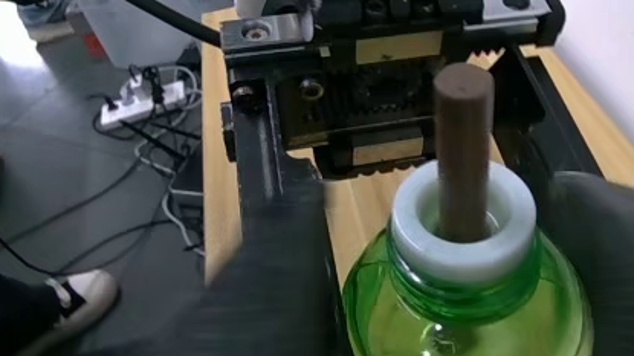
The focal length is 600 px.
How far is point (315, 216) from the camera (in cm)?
8.5
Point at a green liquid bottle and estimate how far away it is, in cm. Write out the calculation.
Pixel: (472, 333)
Opposite edges: (350, 341), (585, 305)
Apparent size = √((585 − 350)² + (341 − 305)²) = 238 px
Physical size ≈ 3.7 cm
Distance = focal length × physical size ÷ apparent size = 600 × 3.7 ÷ 238 = 9.3 cm
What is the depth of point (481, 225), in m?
0.08
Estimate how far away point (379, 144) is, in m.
0.15
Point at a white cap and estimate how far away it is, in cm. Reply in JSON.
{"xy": [485, 260], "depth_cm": 7.5}
